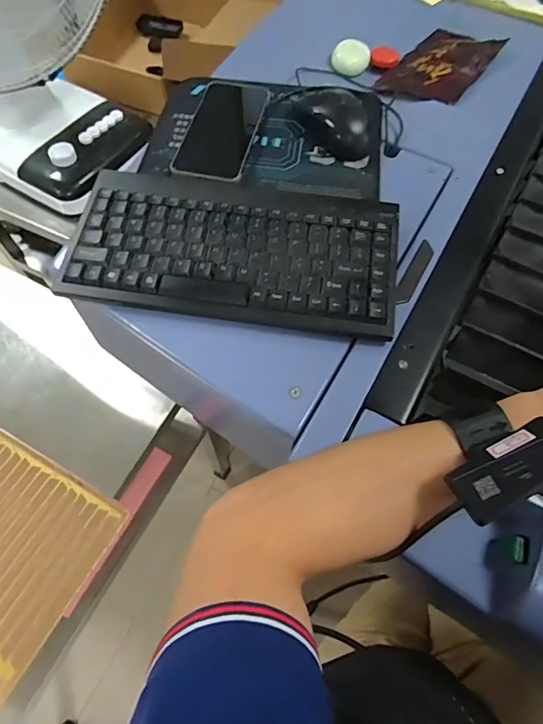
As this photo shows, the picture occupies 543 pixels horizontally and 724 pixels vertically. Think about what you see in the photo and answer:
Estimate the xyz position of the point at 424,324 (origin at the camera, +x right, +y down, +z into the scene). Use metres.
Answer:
(0.136, -0.034, 0.390)

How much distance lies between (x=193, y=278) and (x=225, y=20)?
97.5 cm

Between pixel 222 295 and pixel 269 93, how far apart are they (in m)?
0.302

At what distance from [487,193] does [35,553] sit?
27.02 inches

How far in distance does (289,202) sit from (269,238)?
0.054m

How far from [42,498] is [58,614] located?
144 millimetres

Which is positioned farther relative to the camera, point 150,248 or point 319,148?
point 319,148

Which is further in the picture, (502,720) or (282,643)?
(502,720)

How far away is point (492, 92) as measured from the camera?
541 mm

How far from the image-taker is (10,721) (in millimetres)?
640

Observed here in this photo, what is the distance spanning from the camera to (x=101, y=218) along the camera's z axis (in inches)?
16.18

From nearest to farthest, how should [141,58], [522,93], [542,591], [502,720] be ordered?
[542,591], [502,720], [522,93], [141,58]

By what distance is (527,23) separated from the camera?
59.8 cm

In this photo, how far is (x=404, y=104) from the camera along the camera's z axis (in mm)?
528

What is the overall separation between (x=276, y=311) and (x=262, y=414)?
3.50 inches

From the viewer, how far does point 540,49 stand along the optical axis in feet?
1.919

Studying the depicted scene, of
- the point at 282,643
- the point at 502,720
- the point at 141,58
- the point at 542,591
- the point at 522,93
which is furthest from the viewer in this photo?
the point at 141,58

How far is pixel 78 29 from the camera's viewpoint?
0.757 meters

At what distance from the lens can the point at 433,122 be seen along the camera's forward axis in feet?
1.693

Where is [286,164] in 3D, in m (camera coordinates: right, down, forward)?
(0.017, -0.219, 0.485)

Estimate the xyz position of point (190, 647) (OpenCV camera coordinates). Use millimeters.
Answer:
(-35, 124, 191)

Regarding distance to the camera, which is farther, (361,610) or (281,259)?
(361,610)

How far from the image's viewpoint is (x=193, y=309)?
14.91 inches
